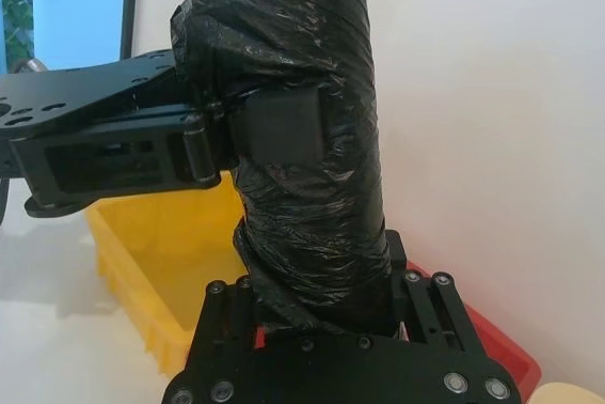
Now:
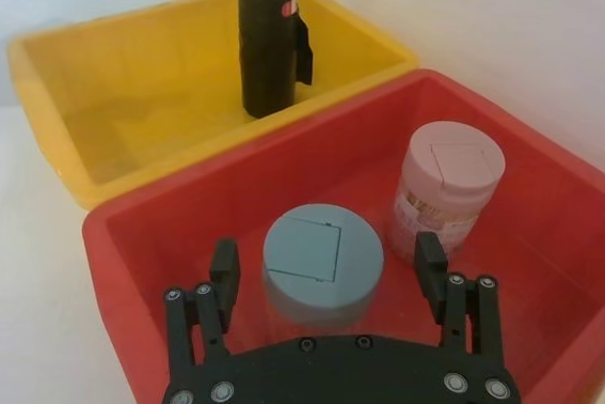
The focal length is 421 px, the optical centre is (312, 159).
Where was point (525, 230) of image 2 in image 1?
hidden
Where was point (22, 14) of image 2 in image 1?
hidden
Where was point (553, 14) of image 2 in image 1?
[459, 218]
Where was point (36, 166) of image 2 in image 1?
[84, 304]
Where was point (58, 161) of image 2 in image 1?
[151, 311]
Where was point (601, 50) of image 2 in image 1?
[486, 245]
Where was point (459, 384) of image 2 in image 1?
on the gripper
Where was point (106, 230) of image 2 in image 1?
hidden
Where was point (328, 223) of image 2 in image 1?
hidden
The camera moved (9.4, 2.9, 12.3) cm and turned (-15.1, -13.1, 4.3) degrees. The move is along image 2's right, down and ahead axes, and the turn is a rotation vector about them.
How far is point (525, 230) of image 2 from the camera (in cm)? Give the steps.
Same point in image 1: hidden, so can't triangulate
Depth ≈ 26.0 cm
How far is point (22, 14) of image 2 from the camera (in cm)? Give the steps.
Same point in image 1: hidden, so can't triangulate
Depth ≈ 44.1 cm
